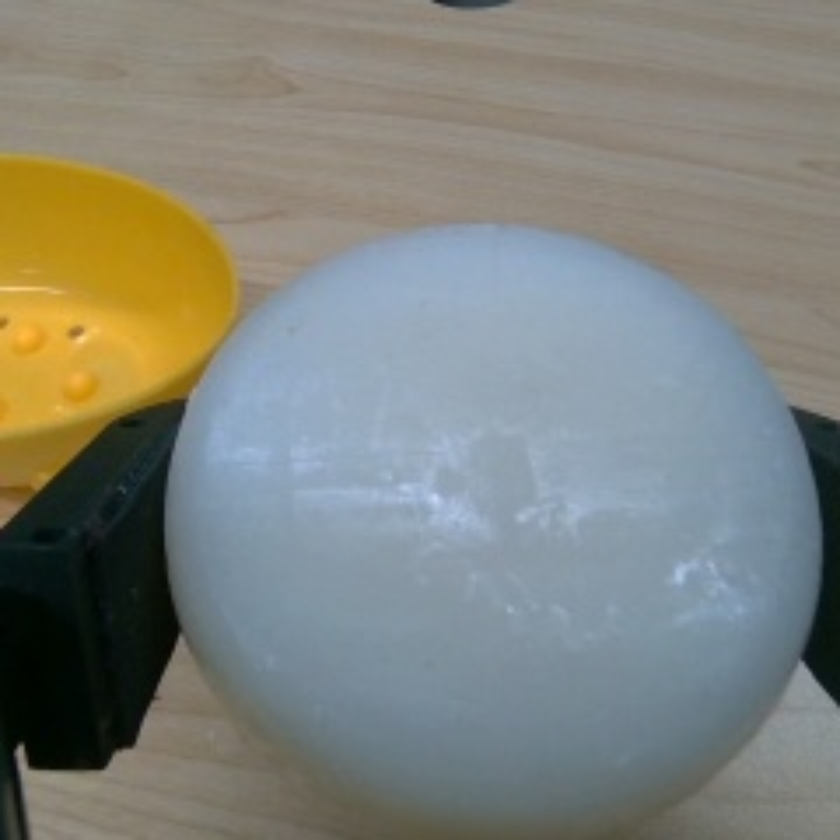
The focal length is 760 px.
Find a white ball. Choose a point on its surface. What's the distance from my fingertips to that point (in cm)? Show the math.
Where the fingertips would meet: pixel (464, 463), depth ≈ 11.2 cm
White ball: pixel (495, 505), depth ≈ 6.7 cm
Forward = object depth - fingertip depth = 6.7 - 11.2 = -4.5 cm
Right of the fingertips ≈ -0.1 cm
Down from the fingertips ≈ 0.1 cm
Straight-line distance = sqrt(forward^2 + right^2 + down^2) = sqrt((-4.5)^2 + (-0.1)^2 + 0.1^2) = 4.5 cm
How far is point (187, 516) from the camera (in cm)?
7.3
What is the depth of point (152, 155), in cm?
25.6
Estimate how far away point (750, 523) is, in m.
0.069
